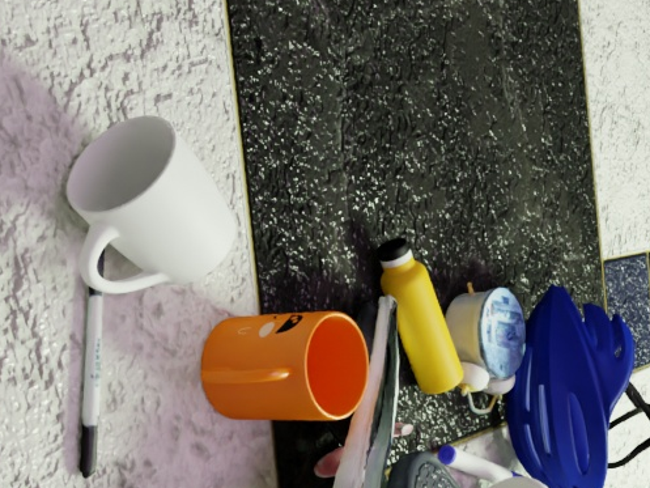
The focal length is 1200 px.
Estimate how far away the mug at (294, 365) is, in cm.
86.2
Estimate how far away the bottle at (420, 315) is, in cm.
107.7
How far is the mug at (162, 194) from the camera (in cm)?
78.1
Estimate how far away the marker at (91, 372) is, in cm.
78.0
